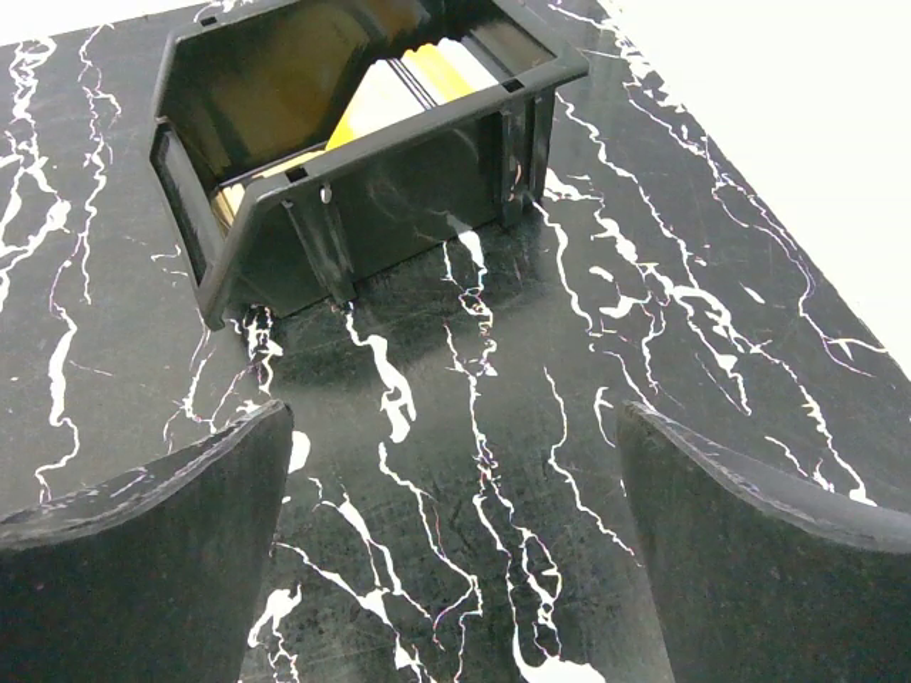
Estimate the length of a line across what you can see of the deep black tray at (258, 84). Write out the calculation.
Actual size ≈ 18.6 cm
Edge pixels: (161, 184), (554, 96)
Apparent size = √((554 - 161)² + (184 - 96)²) = 403 px
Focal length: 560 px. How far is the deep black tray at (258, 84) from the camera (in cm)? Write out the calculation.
Depth = focal length · actual size / apparent size = 560 · 18.6 / 403 = 25.8 cm
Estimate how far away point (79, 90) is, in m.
0.356
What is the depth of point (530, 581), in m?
0.199
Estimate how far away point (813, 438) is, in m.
0.220
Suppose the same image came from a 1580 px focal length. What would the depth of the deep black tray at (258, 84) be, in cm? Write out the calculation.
Depth = focal length · actual size / apparent size = 1580 · 18.6 / 403 = 72.9 cm
